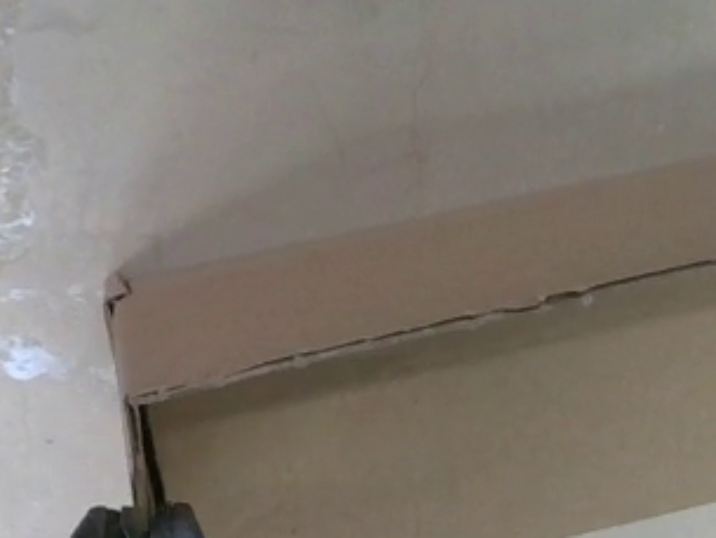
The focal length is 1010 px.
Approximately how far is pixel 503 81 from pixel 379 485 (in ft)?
0.665

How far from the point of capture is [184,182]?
13.83 inches

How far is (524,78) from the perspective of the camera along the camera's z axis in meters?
0.377

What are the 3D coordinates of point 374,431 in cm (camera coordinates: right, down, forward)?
(0.3, 3.3, 20.8)

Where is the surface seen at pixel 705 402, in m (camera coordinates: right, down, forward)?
(0.075, 0.030, 0.235)

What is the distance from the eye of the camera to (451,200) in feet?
1.237

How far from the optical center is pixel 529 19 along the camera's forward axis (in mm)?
375

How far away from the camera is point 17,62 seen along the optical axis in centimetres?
33.2

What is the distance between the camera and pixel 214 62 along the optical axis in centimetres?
34.8

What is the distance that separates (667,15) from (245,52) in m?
0.152

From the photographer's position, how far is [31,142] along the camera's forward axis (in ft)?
1.103

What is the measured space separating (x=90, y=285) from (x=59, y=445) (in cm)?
6.0

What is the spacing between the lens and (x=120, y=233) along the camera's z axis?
0.348 metres

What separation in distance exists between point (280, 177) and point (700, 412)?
17.4cm

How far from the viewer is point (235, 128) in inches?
13.91

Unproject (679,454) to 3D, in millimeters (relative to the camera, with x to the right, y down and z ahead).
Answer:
(71, 43, 239)
